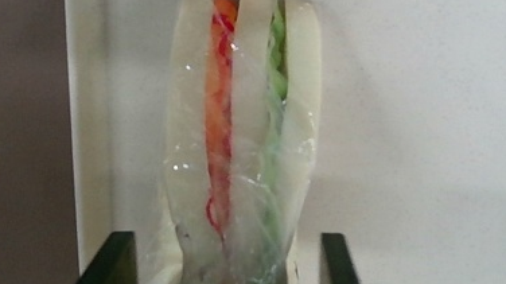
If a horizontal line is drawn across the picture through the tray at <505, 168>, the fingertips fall below it.
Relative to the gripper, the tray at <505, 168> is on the right.
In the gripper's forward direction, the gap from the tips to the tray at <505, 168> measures 3.9 cm.
